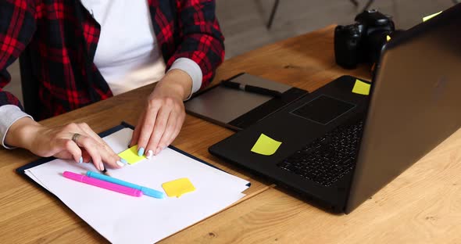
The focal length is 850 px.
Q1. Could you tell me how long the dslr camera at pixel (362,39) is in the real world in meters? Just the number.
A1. 0.13

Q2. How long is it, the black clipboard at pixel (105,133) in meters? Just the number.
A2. 0.36

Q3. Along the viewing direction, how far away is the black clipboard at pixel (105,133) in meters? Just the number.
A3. 1.38

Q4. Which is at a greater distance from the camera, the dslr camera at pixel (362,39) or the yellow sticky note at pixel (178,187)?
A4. dslr camera

